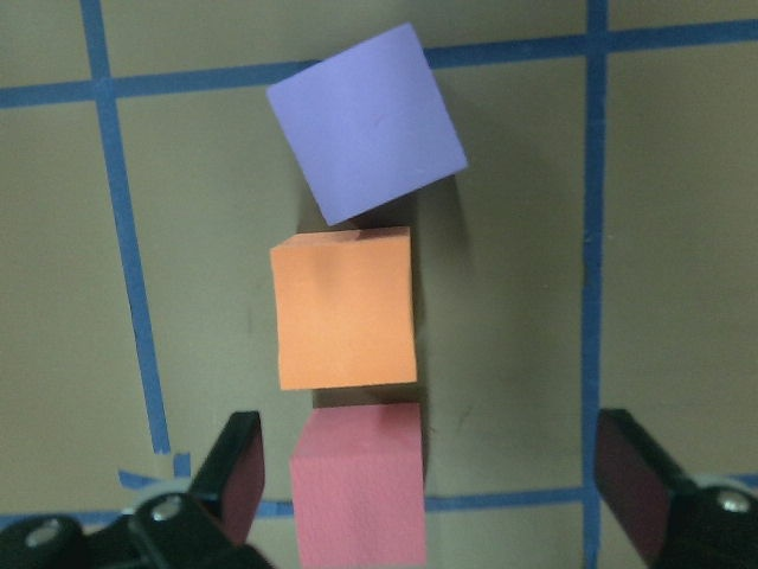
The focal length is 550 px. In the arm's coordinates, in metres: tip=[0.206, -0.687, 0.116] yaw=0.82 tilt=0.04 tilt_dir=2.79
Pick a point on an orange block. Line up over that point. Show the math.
Orange block: at (340, 281)
Where the gripper would land: (420, 313)
Error right in the picture ~ -0.033 m
Error up in the picture ~ 0.028 m
Picture right, in the arm's axes = (cos(yaw), sin(yaw)) = (cos(0.82), sin(0.82)) = (0.682, 0.731)
Picture up, in the arm's axes = (-sin(yaw), cos(yaw)) = (-0.731, 0.682)
Move = error right * picture right + error up * picture up = -0.033 * (0.682, 0.731) + 0.028 * (-0.731, 0.682) = (-0.043, -0.005) m
New position = tip + move = (0.206, -0.687) + (-0.043, -0.005) = (0.163, -0.692) m
Distance to move = sqrt((-0.043)**2 + (-0.005)**2) = 0.043 m
Lined up already (within 0.02 m)? 0.043 >= 0.02, so no
